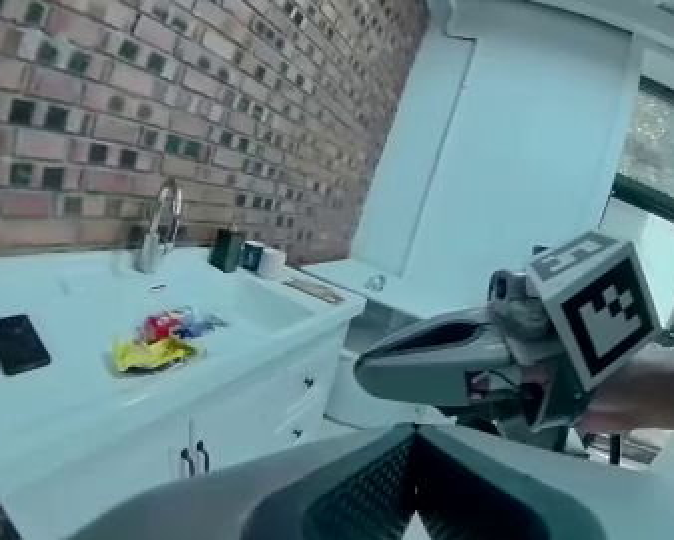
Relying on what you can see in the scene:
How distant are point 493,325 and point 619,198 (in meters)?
2.120

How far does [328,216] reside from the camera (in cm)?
161.8

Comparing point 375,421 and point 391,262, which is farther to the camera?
point 391,262

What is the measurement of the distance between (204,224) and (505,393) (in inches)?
39.45

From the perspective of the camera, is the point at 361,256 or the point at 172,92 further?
the point at 361,256

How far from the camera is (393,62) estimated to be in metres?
1.527

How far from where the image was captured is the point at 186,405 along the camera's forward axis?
1.647 feet

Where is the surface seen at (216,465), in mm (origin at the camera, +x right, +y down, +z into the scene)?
(-295, 437, 626)

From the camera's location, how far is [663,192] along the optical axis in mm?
1236

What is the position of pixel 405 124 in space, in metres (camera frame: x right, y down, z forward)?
(0.397, -0.920, 1.764)

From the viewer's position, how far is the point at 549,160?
4.439 ft

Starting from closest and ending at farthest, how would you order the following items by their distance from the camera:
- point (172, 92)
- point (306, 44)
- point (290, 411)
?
point (172, 92) → point (290, 411) → point (306, 44)

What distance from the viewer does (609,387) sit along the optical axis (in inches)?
5.11

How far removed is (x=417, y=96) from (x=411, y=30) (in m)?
0.409

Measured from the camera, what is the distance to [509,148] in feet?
4.782

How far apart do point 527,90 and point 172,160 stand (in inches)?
70.30

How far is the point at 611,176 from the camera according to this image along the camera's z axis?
118.4 cm

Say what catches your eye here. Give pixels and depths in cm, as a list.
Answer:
- closed doors (204, 445): 57.0 cm
